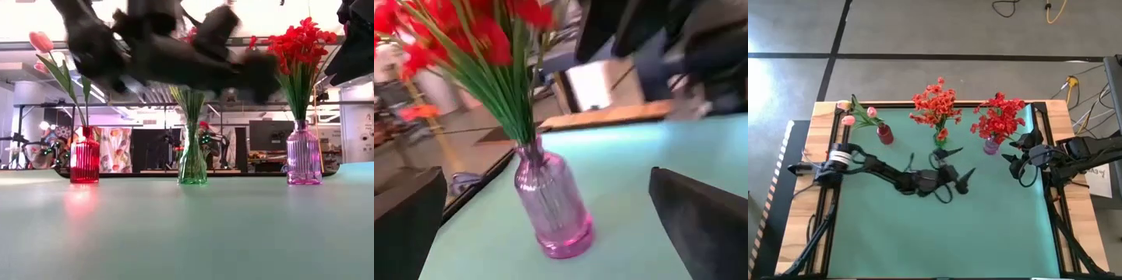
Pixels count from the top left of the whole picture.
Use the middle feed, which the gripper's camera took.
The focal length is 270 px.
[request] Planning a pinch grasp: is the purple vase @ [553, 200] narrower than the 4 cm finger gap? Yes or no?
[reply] no
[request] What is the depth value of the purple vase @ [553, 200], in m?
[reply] roughly 0.278 m
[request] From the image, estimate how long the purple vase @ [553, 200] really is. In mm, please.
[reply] roughly 127 mm
